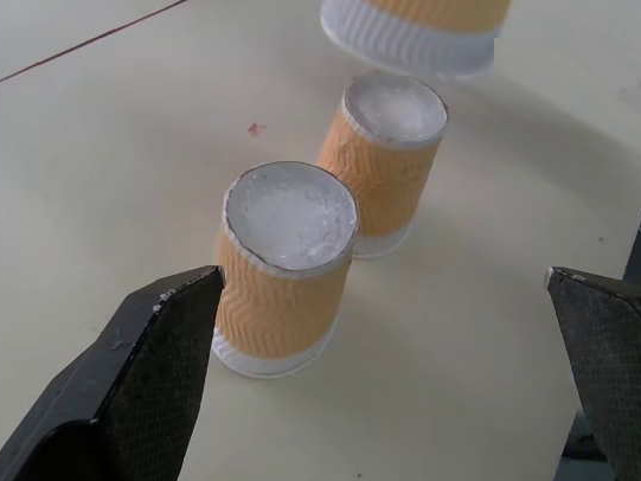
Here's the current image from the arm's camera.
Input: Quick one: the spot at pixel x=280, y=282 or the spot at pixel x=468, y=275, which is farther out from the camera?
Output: The spot at pixel x=468, y=275 is more distant.
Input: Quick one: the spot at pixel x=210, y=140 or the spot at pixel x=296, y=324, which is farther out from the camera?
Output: The spot at pixel x=210, y=140 is more distant.
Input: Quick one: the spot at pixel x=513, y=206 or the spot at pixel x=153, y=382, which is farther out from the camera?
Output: The spot at pixel x=513, y=206 is more distant.
